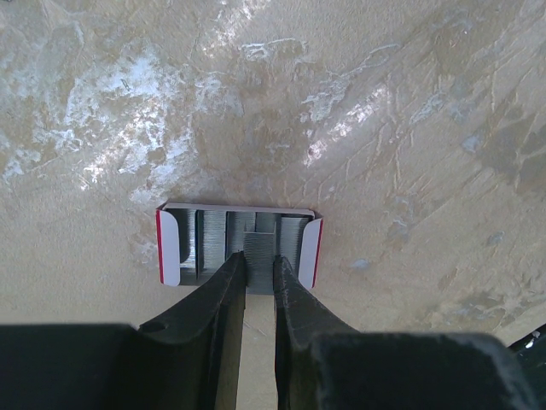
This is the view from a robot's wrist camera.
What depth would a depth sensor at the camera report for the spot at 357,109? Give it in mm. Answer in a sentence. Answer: That's 141 mm.
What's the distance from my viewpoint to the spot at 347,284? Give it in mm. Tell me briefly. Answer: Around 173 mm.
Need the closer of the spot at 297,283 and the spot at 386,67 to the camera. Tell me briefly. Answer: The spot at 297,283.
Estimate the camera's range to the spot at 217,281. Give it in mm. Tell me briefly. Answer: Around 108 mm.
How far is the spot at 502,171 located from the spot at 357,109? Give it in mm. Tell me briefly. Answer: Roughly 77 mm.
